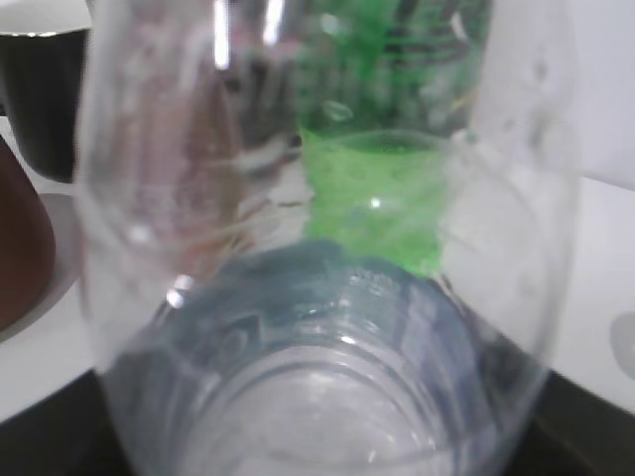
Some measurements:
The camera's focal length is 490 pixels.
> camera to pixel (595, 297) distance pls
Round it. Tell me briefly.
22 centimetres or so.
> camera to pixel (595, 104) distance pls
Round it. Tell me briefly.
28 centimetres or so.
> camera to pixel (556, 345) distance pls
Round it. Tell me briefly.
20 centimetres or so.
> camera to pixel (19, 253) distance pls
Round it. Tell me briefly.
20 centimetres or so.
